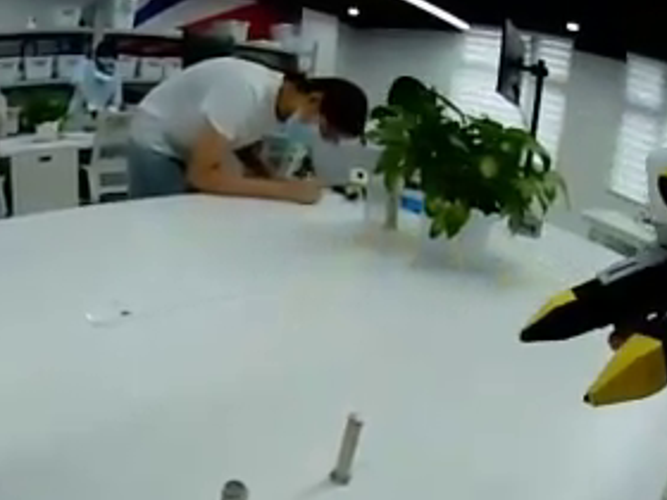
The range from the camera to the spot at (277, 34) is 6.58m.
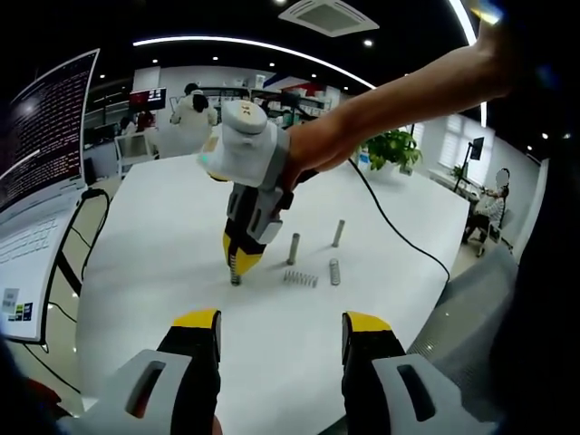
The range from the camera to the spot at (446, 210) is 0.74m.
